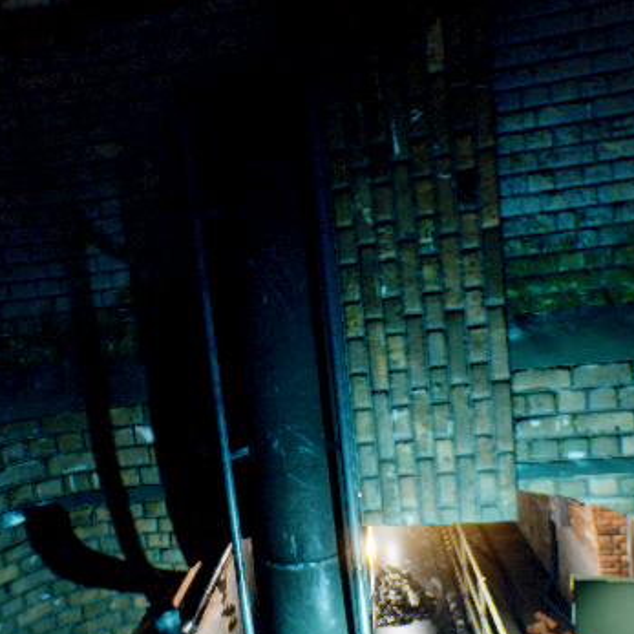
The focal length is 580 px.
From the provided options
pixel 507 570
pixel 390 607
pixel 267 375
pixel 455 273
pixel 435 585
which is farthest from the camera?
pixel 435 585

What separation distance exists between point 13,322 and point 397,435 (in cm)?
205

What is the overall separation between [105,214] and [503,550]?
9.61 meters

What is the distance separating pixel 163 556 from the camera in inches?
122

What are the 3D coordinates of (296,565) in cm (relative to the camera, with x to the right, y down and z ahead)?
(-9, 106, 240)

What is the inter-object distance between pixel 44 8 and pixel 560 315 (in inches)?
114

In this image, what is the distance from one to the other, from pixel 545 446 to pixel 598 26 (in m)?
1.89

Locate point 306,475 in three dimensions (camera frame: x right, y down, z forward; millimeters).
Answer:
(-53, 667, 2393)

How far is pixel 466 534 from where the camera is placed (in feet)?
36.1

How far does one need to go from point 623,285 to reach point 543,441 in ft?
2.63

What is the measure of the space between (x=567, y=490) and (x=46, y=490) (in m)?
2.68

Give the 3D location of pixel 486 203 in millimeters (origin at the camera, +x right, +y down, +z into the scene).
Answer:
(737, -489, 2770)

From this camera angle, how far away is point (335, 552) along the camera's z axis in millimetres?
2455

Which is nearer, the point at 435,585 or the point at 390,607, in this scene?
the point at 390,607

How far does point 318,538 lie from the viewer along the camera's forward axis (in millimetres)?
2418

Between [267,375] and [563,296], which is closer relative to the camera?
[267,375]

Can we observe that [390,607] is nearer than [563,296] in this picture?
No

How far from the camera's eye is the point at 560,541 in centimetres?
864

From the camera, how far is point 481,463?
9.36ft

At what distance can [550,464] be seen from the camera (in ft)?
9.63

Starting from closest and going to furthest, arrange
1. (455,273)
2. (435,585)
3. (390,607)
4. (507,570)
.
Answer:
(455,273), (507,570), (390,607), (435,585)

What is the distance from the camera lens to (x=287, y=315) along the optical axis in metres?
2.35

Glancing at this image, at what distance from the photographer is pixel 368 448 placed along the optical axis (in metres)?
2.88
